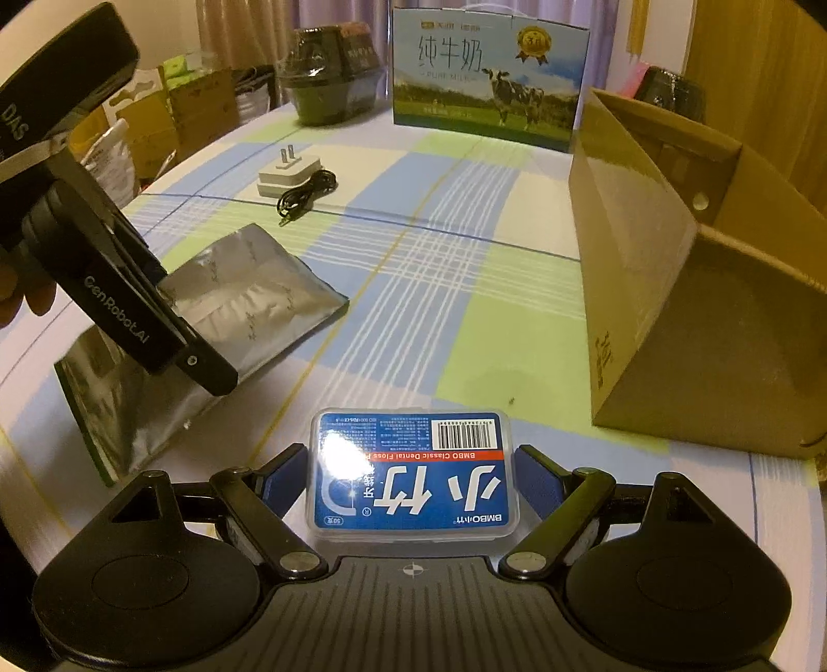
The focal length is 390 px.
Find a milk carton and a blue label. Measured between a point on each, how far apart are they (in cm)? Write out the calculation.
Milk carton: at (486, 78), depth ≈ 43.2 cm
Blue label: at (411, 476), depth ≈ 12.9 cm
Difference in the image plane ≈ 44.4 cm
Depth difference = 43.2 - 12.9 = 30.3 cm
Total distance = sqrt(difference in the image plane^2 + depth difference^2) = sqrt(44.4^2 + 30.3^2) = 53.8 cm
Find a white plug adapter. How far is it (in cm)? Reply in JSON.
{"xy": [287, 176], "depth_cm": 35.3}
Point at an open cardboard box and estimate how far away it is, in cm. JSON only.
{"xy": [646, 310], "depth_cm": 14.9}
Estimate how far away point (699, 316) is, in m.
0.129
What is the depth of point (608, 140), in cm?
22.5
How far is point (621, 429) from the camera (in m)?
0.200
